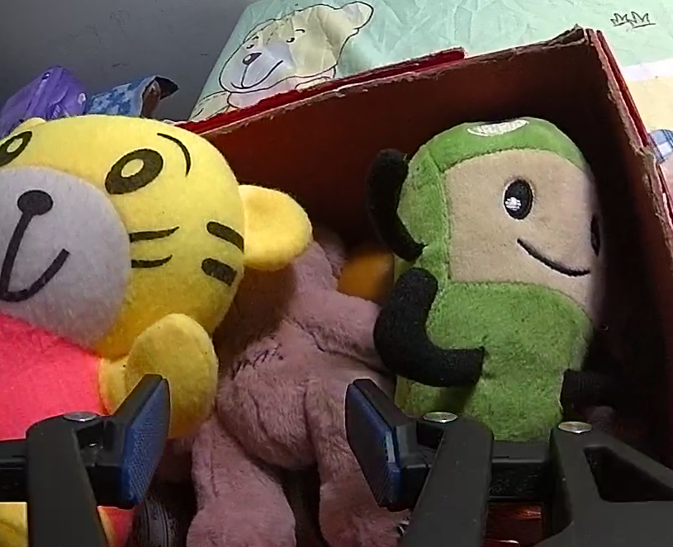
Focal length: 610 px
**Question:** Which sits in front relative to the camera, the point at (560, 66) or the point at (605, 464)?
**Answer:** Between the point at (560, 66) and the point at (605, 464), the one that comes first in depth is the point at (605, 464).

**Question:** How do the point at (559, 224) and the point at (135, 49) compare, which is closer to the camera?
**Answer:** In this photo, of the point at (559, 224) and the point at (135, 49), the one closer to the camera is the point at (559, 224).

**Question:** Does the camera see the point at (362, 302) from a shorter distance than the point at (468, 319)? Return a boolean.
**Answer:** False

**Question:** How far apart are the point at (362, 302) and the point at (560, 66) in real space, point to point (millimetres)?
**Answer:** Measured in 3D, the distance from the point at (362, 302) to the point at (560, 66) is 114 mm.

**Question:** Quick sanity check: the point at (16, 232) more than 420 mm out from the camera? Return a boolean.
**Answer:** False

**Question:** Using depth, how far is the point at (605, 464) from the point at (16, 232) (millimetres)?
**Answer:** The estimated distance from the point at (16, 232) to the point at (605, 464) is 177 mm.

